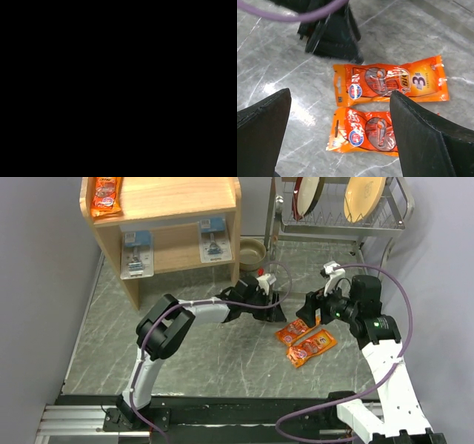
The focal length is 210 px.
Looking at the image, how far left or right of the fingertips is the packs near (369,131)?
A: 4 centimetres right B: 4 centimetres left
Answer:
A
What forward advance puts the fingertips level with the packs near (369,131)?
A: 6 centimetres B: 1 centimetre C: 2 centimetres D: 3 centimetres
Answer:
A
